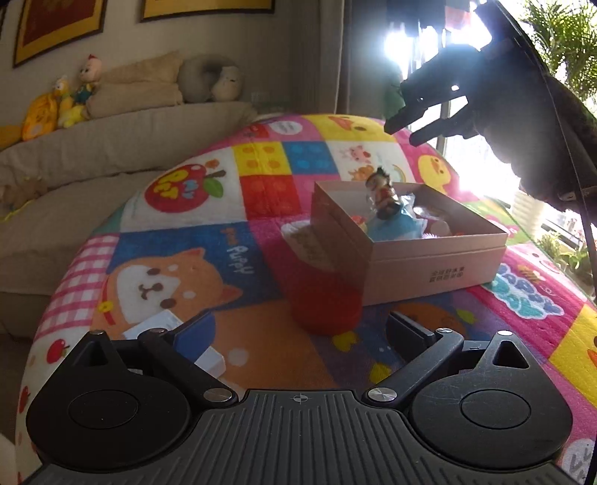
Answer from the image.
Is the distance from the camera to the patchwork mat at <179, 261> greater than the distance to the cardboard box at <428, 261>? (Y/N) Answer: Y.
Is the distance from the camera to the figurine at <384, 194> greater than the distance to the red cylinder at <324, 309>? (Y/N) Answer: Y.
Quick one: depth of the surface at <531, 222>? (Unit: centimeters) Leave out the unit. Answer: 133.2
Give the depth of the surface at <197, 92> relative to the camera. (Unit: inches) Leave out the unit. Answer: 41.1
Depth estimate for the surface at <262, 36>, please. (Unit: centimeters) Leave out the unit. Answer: 110.5
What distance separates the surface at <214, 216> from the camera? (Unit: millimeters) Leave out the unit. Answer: 414
